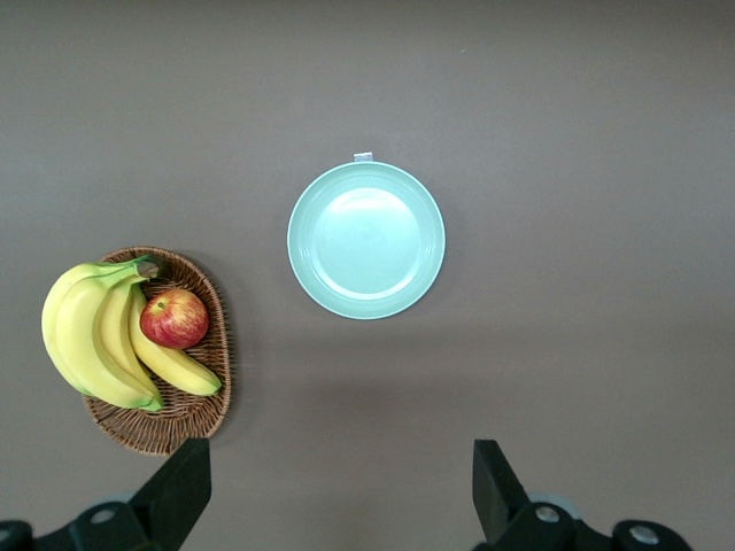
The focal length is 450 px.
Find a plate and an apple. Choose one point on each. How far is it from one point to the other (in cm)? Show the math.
Plate: pixel (365, 226), depth ≈ 57.2 cm
Apple: pixel (175, 318), depth ≈ 53.2 cm
Gap in the image plane ≈ 25.6 cm
Depth gap = 57.2 - 53.2 = 4.0 cm
Distance = sqrt(gap in the image plane^2 + depth gap^2) = sqrt(25.6^2 + 4.0^2) = 25.9 cm
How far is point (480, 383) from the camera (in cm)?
59.0
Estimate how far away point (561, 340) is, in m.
0.580
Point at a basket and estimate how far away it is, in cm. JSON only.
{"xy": [190, 416], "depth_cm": 60.2}
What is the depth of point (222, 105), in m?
0.572
